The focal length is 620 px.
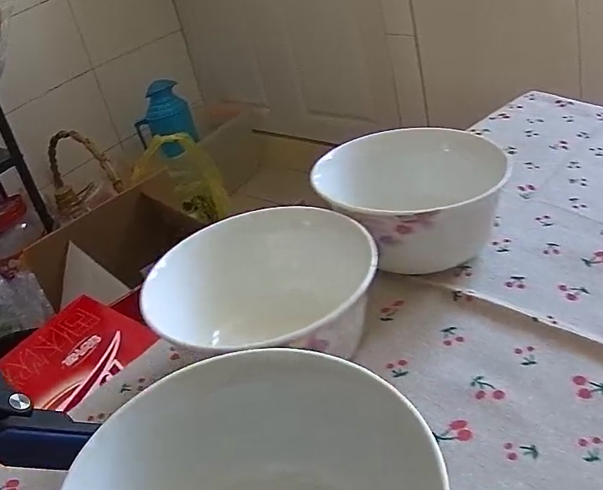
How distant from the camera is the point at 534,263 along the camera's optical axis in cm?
34.3

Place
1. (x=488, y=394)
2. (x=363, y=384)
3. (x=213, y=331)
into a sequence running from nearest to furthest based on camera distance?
(x=363, y=384) → (x=488, y=394) → (x=213, y=331)

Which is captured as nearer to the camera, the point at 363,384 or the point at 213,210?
the point at 363,384

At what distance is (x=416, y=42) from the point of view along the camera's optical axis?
1325 millimetres

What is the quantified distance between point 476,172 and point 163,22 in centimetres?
168.2

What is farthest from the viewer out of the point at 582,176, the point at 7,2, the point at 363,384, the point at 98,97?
the point at 98,97

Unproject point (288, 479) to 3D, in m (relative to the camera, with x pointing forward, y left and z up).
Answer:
(0.167, 0.004, -0.065)

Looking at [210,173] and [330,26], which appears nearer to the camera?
[210,173]

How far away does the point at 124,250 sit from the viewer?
1.115 m

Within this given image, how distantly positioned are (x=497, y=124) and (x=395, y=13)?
35.76 inches

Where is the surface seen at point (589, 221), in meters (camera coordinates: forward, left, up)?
(0.369, -0.181, 0.021)

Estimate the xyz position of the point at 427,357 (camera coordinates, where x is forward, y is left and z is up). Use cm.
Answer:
(29.8, -6.1, -5.4)

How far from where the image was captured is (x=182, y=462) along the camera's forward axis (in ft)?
0.552

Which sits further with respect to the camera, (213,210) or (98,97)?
(98,97)

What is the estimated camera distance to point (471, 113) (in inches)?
52.10

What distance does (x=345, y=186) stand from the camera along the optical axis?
378mm

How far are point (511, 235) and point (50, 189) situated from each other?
5.199 feet

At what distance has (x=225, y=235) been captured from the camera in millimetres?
336

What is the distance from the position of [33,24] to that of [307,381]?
5.615 ft

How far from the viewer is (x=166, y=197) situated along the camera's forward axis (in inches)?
45.12

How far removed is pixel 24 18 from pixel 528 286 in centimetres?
163.4

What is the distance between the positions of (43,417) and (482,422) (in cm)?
18.0

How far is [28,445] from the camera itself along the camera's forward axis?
0.172 meters
